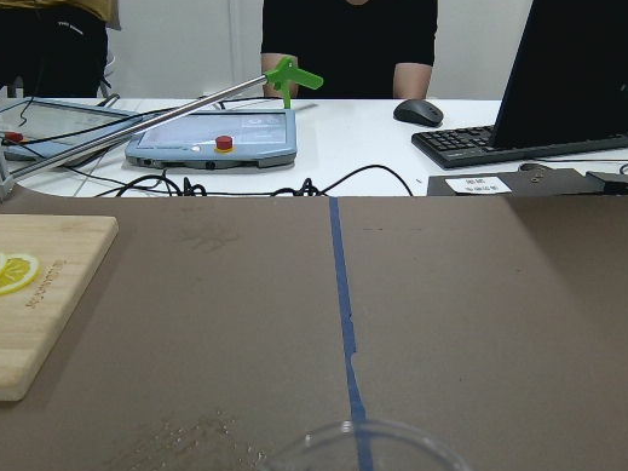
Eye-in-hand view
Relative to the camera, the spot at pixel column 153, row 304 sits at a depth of 49 centimeters.
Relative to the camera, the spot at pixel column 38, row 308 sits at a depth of 45 centimeters.
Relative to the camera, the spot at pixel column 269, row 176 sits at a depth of 95 centimeters.
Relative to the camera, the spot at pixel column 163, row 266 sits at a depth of 54 centimeters.
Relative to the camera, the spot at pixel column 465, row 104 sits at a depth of 128 centimeters.
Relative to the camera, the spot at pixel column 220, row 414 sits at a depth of 39 centimeters.
